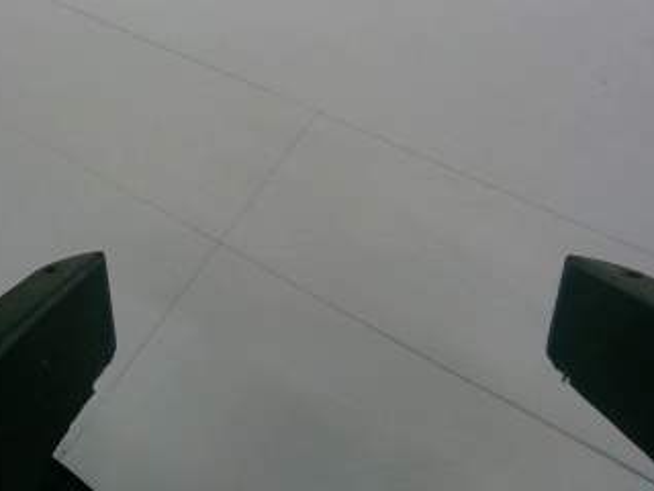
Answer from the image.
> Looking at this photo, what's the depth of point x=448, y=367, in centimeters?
Around 18.6 centimeters
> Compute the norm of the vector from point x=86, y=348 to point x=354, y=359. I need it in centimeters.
Around 12.6 centimeters
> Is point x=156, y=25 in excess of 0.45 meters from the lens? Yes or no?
No
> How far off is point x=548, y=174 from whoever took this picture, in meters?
Around 0.230 meters
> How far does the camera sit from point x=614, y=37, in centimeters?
Around 27.5 centimeters
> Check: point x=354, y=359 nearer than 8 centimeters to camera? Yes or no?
No
